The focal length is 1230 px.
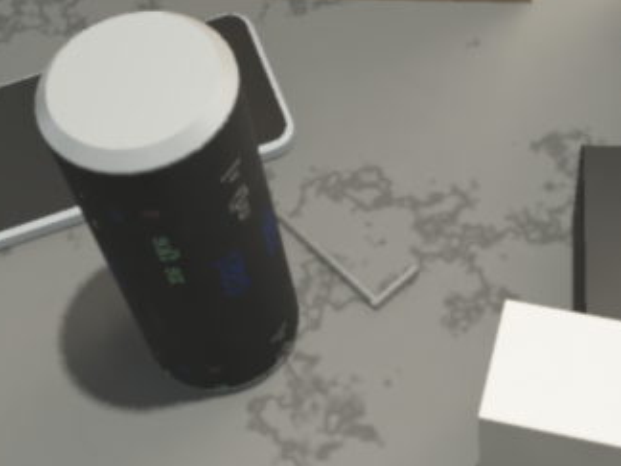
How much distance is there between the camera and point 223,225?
33.8 centimetres

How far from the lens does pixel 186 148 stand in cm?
30.7

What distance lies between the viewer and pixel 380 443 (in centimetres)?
39.9

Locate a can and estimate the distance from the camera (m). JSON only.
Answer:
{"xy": [173, 192], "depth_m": 0.316}

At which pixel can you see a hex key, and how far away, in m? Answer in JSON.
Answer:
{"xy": [342, 269], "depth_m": 0.432}

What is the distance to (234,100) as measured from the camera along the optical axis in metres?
0.315

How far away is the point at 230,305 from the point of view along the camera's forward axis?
14.54 inches

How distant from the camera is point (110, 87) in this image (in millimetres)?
316
